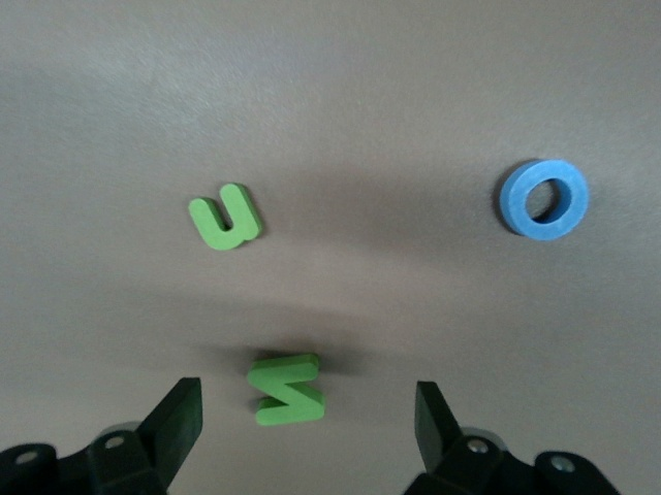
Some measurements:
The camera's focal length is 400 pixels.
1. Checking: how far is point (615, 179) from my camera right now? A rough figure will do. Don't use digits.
Seven inches.
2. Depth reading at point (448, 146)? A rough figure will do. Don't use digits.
Six inches.
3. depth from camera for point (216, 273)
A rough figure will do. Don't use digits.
Seven inches.
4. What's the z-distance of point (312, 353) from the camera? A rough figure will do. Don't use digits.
Seven inches.
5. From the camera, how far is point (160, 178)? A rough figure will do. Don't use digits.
Six inches.
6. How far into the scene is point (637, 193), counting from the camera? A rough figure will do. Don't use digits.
Seven inches.
